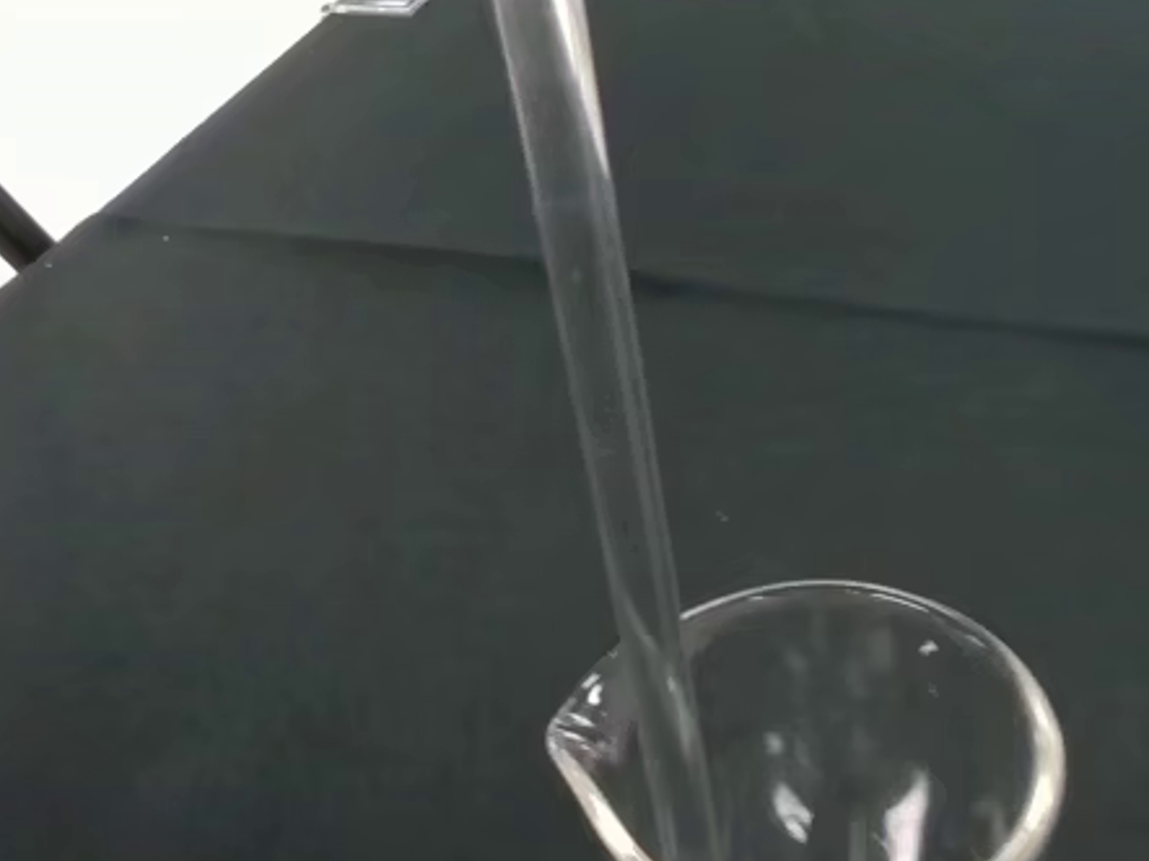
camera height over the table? about 26.8 centimeters
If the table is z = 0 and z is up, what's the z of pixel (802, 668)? about 8.2 centimeters
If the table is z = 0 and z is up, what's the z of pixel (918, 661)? about 8.7 centimeters
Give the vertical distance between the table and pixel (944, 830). about 6.0 centimeters
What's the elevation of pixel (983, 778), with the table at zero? about 7.7 centimeters
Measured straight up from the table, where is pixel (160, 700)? about 0.0 centimeters
